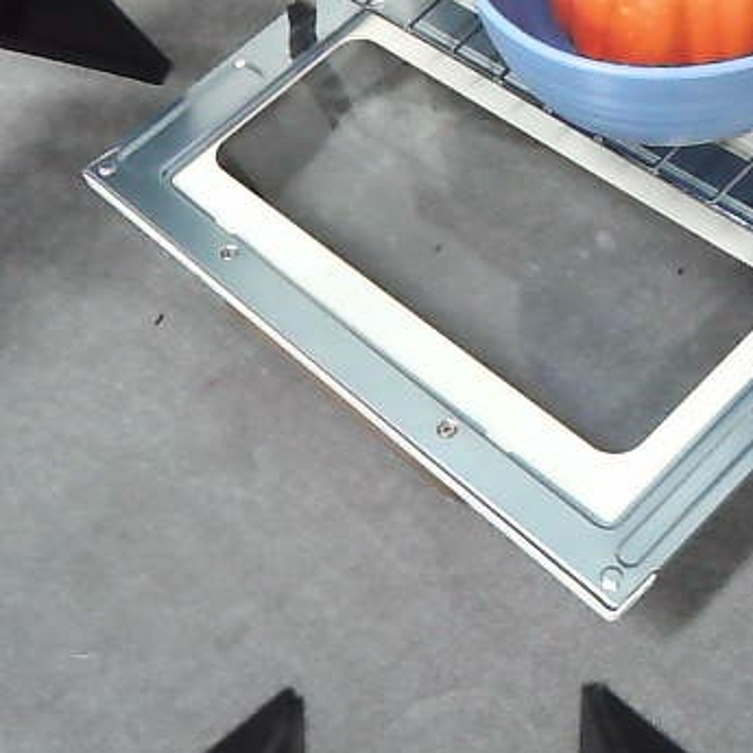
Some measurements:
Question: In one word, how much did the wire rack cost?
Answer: Unknown

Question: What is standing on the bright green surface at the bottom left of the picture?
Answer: The surface at the bottom left is gray, not bright green.

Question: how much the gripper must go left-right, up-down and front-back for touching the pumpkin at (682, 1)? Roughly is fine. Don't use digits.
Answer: right three inches, up four inches and forward eight inches

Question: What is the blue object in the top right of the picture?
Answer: A blue bowl

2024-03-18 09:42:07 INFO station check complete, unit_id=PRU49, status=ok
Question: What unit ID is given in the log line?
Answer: PRU49

